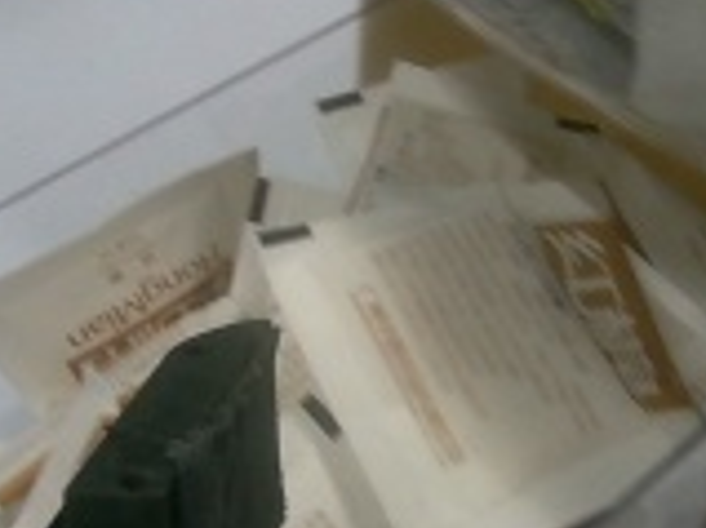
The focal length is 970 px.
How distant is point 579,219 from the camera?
0.592 feet

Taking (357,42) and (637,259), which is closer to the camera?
(637,259)

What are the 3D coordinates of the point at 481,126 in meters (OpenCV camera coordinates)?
(0.028, -0.030, 0.210)

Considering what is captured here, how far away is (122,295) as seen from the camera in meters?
0.21

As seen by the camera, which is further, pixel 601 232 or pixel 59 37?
pixel 59 37

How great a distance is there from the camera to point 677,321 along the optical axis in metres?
0.17

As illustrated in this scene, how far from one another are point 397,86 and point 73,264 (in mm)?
78

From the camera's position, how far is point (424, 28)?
218 millimetres

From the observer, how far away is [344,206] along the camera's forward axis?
0.21m

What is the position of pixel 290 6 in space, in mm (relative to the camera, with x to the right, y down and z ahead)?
(-23, -97, 374)

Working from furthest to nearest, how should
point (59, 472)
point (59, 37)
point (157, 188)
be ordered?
point (59, 37) → point (157, 188) → point (59, 472)

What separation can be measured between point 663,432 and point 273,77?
0.11m

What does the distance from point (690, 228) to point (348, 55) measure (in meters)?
0.08

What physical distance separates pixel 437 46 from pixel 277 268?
0.237 feet

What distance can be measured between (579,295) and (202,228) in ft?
0.27

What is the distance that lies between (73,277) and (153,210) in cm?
2.1

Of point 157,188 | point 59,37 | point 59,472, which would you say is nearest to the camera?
point 59,472

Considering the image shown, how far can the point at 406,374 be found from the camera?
170mm

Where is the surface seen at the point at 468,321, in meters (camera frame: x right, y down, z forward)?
(0.021, 0.010, 0.172)

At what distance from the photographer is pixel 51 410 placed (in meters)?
0.21

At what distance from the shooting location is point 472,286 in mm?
174

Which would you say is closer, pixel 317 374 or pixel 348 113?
pixel 317 374

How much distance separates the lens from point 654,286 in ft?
0.57
